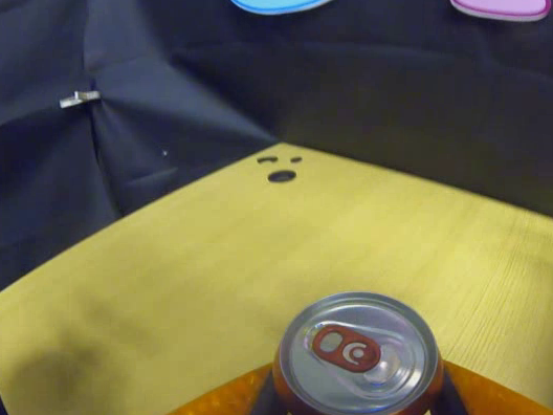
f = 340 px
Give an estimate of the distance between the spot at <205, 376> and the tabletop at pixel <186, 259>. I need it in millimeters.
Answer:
208 mm
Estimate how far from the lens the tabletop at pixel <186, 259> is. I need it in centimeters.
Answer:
45.9 cm
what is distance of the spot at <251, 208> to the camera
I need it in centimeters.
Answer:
55.5 cm
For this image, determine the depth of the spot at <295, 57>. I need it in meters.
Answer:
0.514 m
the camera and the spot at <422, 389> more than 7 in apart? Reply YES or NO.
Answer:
NO
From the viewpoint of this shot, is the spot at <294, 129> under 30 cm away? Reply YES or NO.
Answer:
NO
